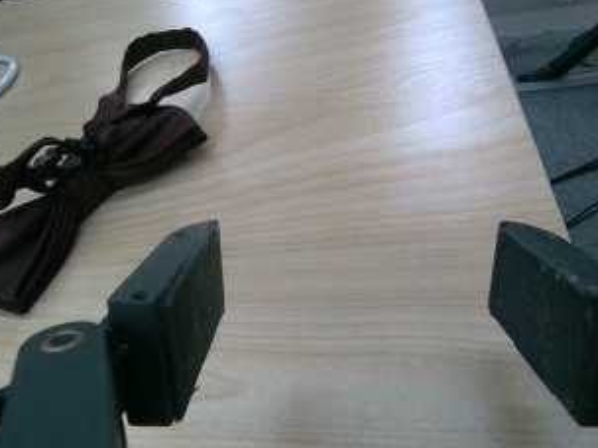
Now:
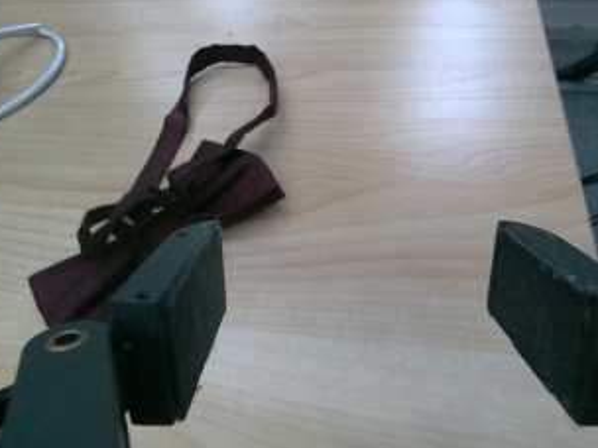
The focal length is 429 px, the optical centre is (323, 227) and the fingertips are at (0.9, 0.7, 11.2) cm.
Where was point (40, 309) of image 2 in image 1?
out of view
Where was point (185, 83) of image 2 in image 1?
[123, 71]
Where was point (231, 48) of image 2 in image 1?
[166, 34]
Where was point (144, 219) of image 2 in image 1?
[52, 164]
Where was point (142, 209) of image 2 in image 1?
[48, 154]
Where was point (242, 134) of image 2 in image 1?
[167, 94]
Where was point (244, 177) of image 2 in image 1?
[166, 128]
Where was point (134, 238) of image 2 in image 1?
[50, 190]
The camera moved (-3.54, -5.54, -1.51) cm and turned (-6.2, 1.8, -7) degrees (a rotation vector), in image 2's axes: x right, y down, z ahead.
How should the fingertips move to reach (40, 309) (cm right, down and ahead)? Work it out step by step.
Same point in image 1: out of view, so can't triangulate
Estimated depth ≈ 18.1 cm
Right of the camera ≈ -12.1 cm
Down from the camera ≈ 3.5 cm
Offset = (right, down, depth) - fingertips = (-12.1, 3.5, 18.1) - (0.9, 0.7, 11.2) = (-13.0, 2.8, 6.9) cm
Is that point where the fingertips would close? no
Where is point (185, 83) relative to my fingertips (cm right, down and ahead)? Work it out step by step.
Same point in image 1: (123, 71)
Lens distortion: small
Without the rotation = (123, 71) rotated by (6.2, -1.8, 7) degrees = (121, -13)
Shift in y = -13 - 83 = -96 px
Pixels from centre = -13 - 227 = -240 px
Depth = (focal length * move down - pixels from centre * move ahead) / shift = (429 * (-5.54) - (-240) * (-1.51)) / (-96) = (-2376.66 - 362.4) / (-96) = -2739.06 / (-96) = 28.5 cm
Right of the camera = (x - centre x) * depth / focal length = (185 - 323) * 28.5 / 429 = -9.2 cm
Down from the camera = (y - centre y) * depth / focal length = (83 - 227) * 28.5 / 429 = -9.6 cm
Offset = (right, down, depth) - fingertips = (-9.2, -9.6, 28.5) - (0.9, 0.7, 11.2) = (-10.1, -10.3, 17.3) cm
Is that point where the fingertips would close? no
